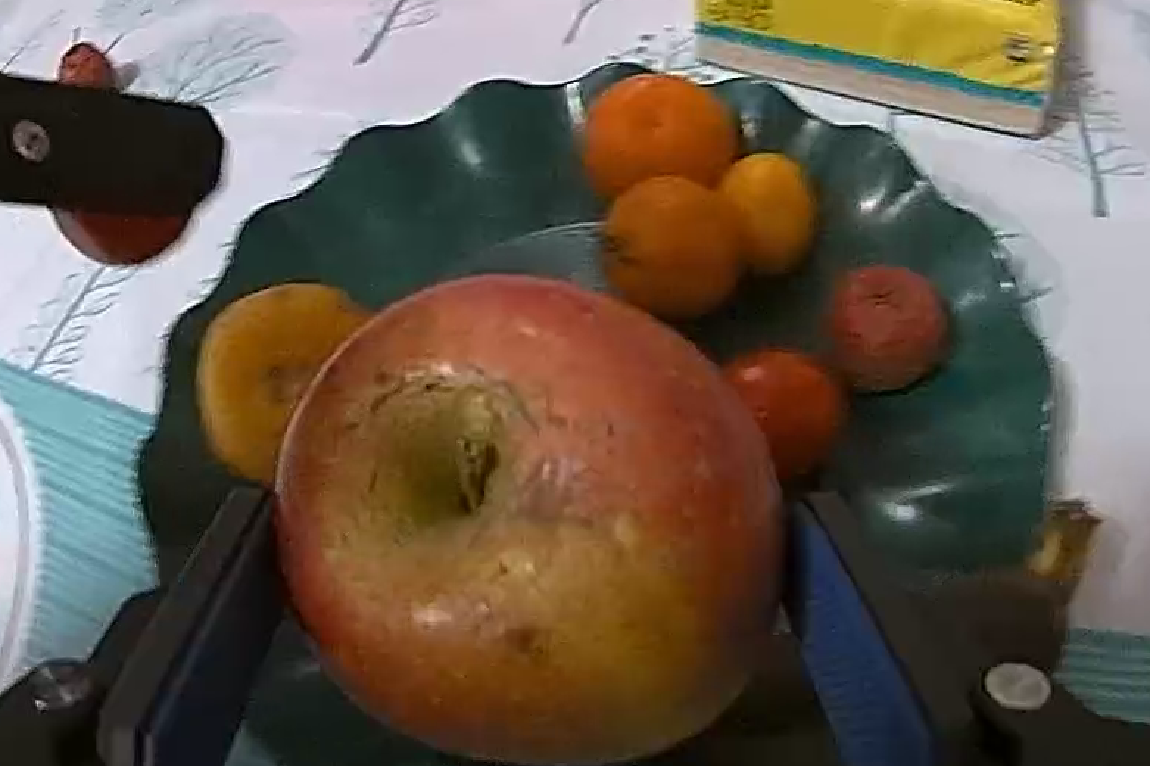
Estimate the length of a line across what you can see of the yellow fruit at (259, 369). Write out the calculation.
Real size ~ 5.0 cm
Edge pixels: (210, 451), (312, 283)
Size in the image = sqrt((312 - 210)**2 + (451 - 283)**2) = 197 px
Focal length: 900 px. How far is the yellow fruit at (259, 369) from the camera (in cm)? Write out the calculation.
Depth = focal length * real size / size in the image = 900 * 5.0 / 197 = 22.8 cm
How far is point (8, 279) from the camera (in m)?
0.33
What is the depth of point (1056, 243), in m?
0.26
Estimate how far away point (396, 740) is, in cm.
17.9
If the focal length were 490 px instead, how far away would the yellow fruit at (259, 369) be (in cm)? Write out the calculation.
Depth = focal length * real size / size in the image = 490 * 5.0 / 197 = 12.4 cm
